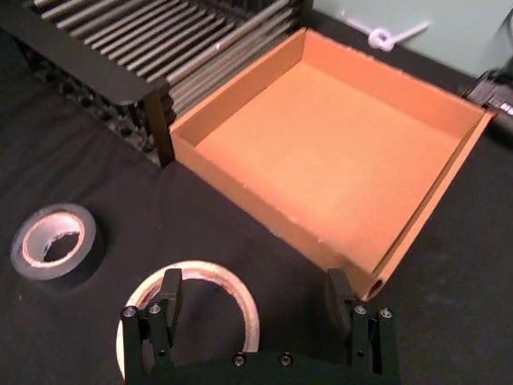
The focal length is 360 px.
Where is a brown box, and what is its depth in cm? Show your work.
Pixel: (337, 149)
Edge pixels: (243, 71), (432, 211)
Size in the image = sqrt((432 - 243)^2 + (211 - 71)^2) = 235 px
Real size ≈ 20.3 cm
Distance from the camera = focal length * real size / size in the image = 360 * 20.3 / 235 = 31.1 cm
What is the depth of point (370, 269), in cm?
26.4
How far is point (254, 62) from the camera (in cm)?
34.9
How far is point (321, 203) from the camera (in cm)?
29.9
